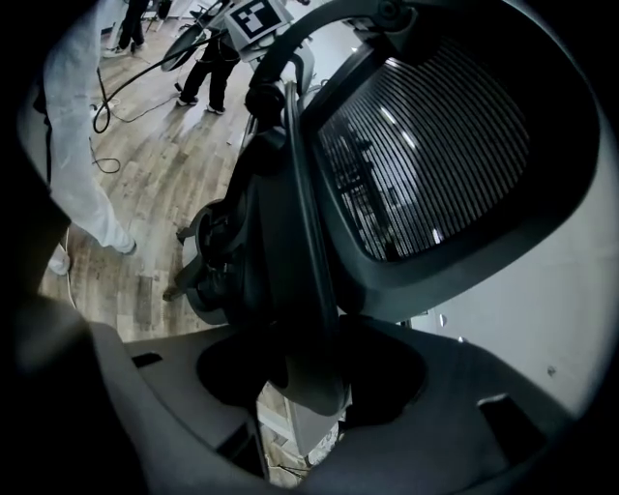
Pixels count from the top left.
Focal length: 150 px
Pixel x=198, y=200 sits 90.1 cm from the camera.
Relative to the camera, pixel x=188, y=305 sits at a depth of 69.2 cm.
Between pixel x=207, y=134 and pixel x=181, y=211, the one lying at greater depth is pixel x=207, y=134.
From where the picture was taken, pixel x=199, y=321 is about 71.6 cm away.
